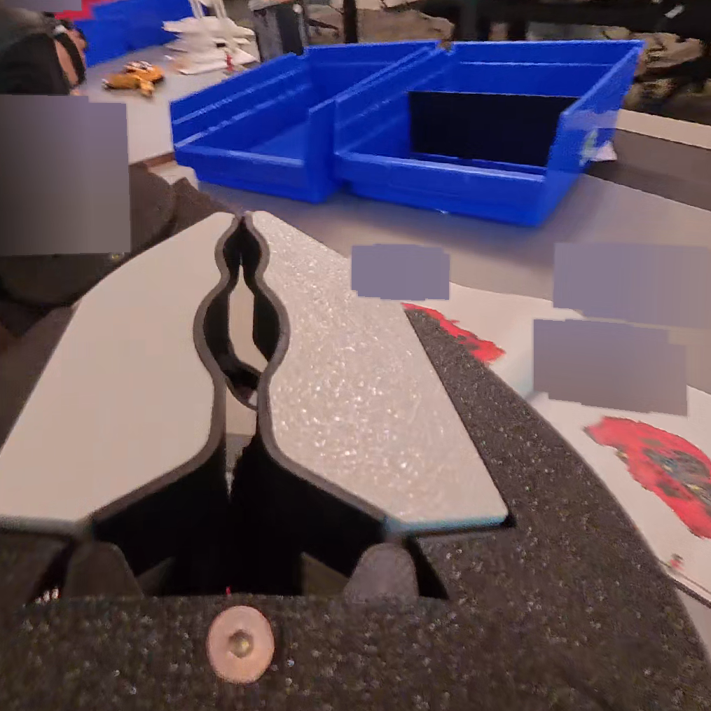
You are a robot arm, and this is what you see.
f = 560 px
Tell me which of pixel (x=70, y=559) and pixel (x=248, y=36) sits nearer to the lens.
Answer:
Closer: pixel (x=70, y=559)
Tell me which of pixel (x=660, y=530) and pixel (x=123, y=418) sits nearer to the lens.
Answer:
Closer: pixel (x=123, y=418)
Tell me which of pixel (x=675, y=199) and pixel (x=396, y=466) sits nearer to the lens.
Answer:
Closer: pixel (x=396, y=466)
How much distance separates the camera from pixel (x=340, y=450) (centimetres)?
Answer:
7.6 centimeters.
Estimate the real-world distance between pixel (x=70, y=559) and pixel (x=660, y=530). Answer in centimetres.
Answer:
30.6 centimeters or so.
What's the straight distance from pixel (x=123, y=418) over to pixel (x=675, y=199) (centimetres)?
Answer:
Approximately 60.2 centimeters.
